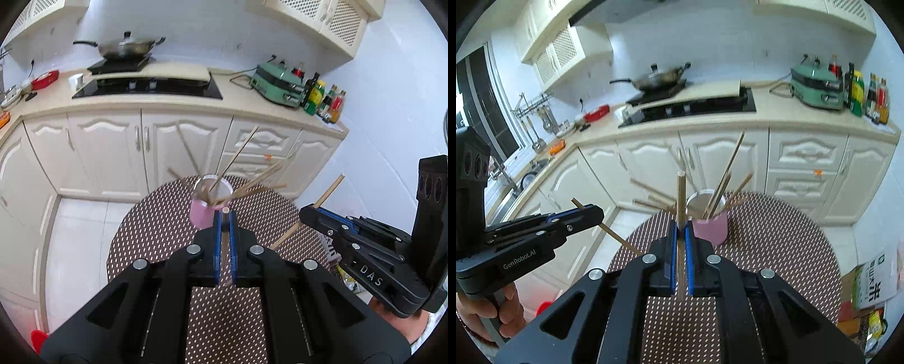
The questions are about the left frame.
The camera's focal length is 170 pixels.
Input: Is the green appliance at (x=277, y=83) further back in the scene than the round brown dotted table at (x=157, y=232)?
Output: Yes
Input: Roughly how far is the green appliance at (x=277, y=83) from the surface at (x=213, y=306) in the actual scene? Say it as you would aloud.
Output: Ninety-five centimetres
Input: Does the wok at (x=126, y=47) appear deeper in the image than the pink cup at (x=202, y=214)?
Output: Yes
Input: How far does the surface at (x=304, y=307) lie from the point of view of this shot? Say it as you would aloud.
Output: Five centimetres
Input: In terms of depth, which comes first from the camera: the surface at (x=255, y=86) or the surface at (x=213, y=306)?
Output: The surface at (x=213, y=306)
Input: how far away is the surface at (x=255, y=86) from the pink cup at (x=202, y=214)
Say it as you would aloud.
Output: Ninety-one centimetres
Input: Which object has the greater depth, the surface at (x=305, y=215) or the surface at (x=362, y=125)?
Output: The surface at (x=362, y=125)
